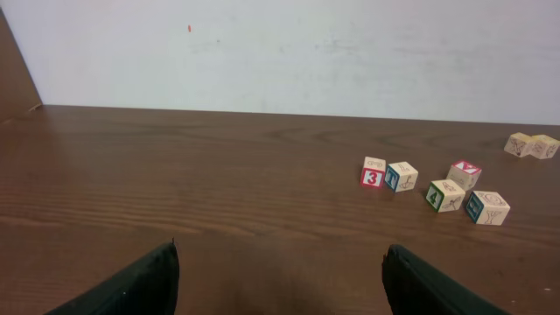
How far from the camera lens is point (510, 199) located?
1.233 feet

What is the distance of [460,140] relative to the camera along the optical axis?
1.691ft

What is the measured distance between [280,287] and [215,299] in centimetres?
5.8

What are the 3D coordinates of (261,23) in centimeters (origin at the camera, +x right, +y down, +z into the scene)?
(-3.7, -24.2, 50.8)

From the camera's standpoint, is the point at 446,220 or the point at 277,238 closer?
the point at 277,238

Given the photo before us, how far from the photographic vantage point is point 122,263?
0.910 feet

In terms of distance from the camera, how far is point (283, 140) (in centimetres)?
50.5

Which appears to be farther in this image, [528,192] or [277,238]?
[528,192]

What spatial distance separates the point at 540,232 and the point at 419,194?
133mm

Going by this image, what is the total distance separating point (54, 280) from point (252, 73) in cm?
43.4

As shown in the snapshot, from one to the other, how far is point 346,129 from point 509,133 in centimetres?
31.8

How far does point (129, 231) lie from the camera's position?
1.030 ft

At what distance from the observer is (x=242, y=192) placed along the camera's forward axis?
1.240 ft

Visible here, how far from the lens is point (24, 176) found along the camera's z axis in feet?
1.299

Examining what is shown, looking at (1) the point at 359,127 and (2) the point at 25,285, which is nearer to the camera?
(2) the point at 25,285

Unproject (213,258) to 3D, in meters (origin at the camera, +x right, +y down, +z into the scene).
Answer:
(-0.069, 0.101, 0.285)

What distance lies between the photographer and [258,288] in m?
0.259

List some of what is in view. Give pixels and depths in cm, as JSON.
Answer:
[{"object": "red-faced cube", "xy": [464, 171], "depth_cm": 37.9}, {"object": "white wall", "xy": [280, 52], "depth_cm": 53.3}]
